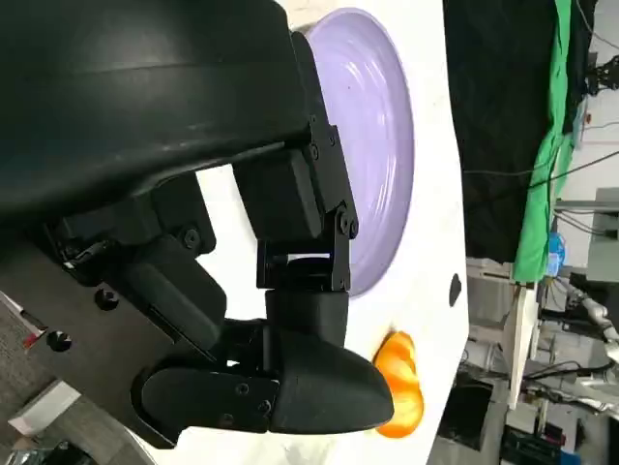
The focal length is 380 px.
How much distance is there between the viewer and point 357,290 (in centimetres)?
31.6

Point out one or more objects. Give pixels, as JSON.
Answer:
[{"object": "plate", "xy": [379, 145]}]

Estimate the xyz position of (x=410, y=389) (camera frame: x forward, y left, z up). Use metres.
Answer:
(0.388, -0.098, -0.160)

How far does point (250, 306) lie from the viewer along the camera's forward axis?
24.0 centimetres

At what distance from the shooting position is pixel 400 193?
36.5cm

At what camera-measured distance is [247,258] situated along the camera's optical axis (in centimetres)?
23.2

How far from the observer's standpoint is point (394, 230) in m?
0.361

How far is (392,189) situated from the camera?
1.195ft

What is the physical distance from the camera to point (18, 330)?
2.391 feet

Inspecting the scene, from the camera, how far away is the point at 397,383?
0.387 m
